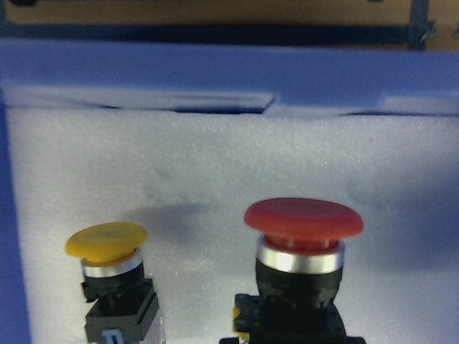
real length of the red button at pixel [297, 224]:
4 centimeters
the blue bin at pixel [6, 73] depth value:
13 centimeters
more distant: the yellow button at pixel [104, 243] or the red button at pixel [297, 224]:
the yellow button
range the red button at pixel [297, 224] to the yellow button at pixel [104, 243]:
10 centimeters
